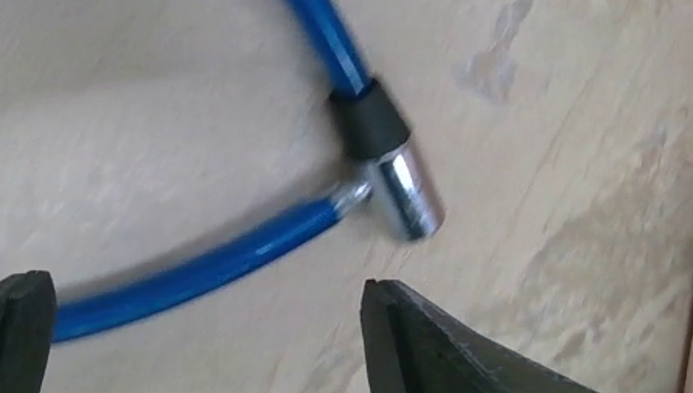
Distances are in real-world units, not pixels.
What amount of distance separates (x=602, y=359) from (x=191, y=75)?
28.4cm

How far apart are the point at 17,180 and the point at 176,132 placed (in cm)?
5.1

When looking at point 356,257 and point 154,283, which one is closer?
point 154,283

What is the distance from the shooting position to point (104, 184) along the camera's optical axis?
0.20 m

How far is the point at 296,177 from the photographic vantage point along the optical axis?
23.8cm

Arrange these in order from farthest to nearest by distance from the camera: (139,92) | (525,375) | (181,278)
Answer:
(181,278), (139,92), (525,375)

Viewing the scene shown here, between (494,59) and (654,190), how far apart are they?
0.435 ft

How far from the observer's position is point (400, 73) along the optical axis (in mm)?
245

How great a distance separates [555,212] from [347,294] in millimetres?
108

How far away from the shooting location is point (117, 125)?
0.20 m

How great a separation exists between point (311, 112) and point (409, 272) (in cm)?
8.9

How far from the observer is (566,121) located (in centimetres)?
29.9

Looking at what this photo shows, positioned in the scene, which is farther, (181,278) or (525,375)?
(181,278)

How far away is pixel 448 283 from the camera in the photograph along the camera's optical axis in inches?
11.79

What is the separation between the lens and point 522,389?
0.293 feet

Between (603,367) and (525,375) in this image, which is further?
(603,367)

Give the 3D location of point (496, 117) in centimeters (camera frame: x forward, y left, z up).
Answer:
(27.7, -5.8, 3.2)

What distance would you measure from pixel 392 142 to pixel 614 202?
158 millimetres

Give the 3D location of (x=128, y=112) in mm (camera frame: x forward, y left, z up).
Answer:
(197, 67, 26)

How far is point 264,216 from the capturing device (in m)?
0.24

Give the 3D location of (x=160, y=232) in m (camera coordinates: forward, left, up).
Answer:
(0.218, 0.063, -0.012)

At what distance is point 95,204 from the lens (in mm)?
203

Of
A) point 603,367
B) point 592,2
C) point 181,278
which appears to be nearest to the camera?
point 181,278
